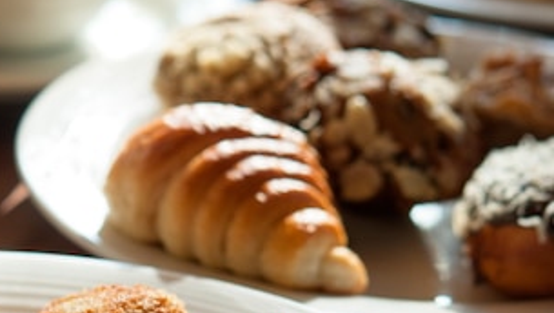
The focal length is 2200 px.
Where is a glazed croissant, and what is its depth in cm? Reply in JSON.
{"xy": [233, 197], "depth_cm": 69.4}
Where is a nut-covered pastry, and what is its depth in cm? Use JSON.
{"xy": [385, 126], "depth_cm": 75.3}
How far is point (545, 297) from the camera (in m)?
0.688
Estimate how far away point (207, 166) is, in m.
0.701
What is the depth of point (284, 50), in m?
0.786
